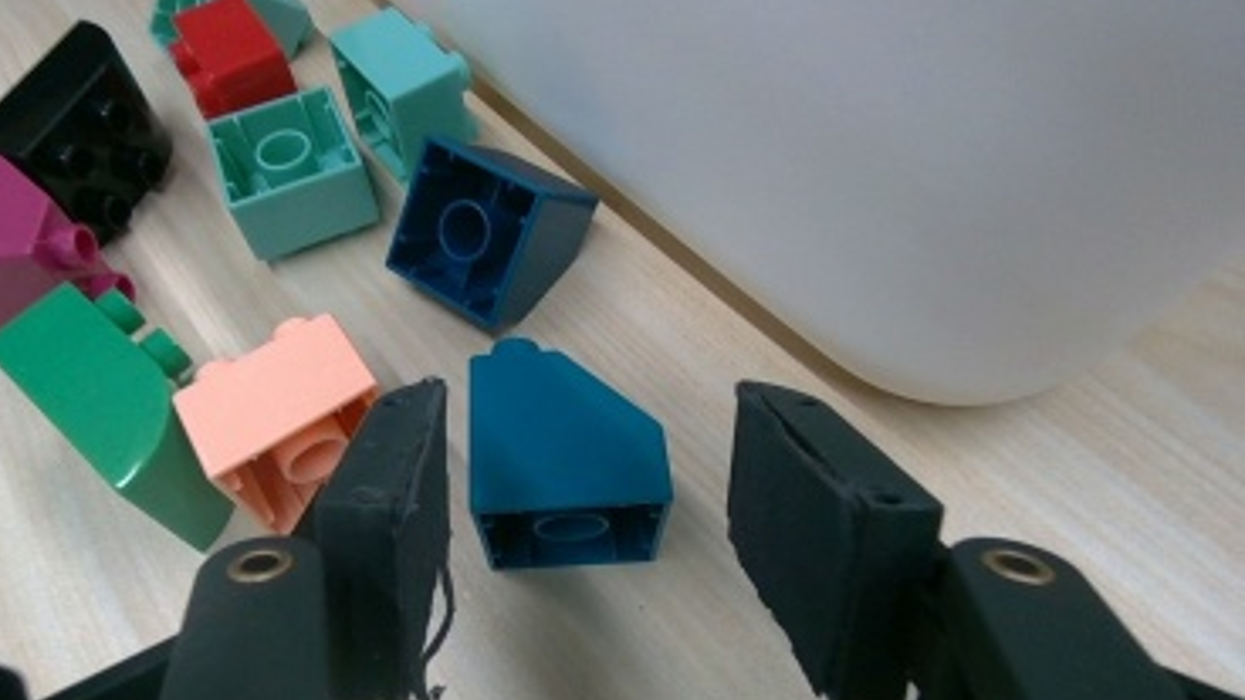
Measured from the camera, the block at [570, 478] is 0.10 m away.
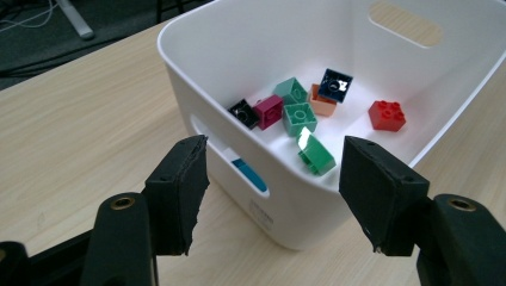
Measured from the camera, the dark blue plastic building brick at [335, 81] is 0.30 m away.
